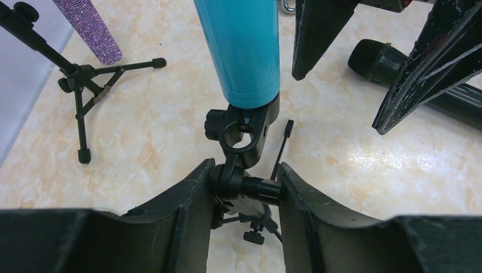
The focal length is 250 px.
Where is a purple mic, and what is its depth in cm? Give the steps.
Location: (88, 28)
Endpoints: (79, 35), (101, 18)
Size in pixels = √((101 - 79)² + (35 - 18)²) = 28 px
Actual size ≈ 3.8 cm
Distance = focal length × actual size / size in pixels = 250 × 3.8 / 28 = 33.9 cm
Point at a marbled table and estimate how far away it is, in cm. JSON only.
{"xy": [364, 165], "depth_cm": 29.2}
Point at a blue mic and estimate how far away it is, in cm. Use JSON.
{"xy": [239, 51], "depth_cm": 11.2}
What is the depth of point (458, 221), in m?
0.032
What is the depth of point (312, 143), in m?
0.314
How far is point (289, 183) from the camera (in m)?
0.107
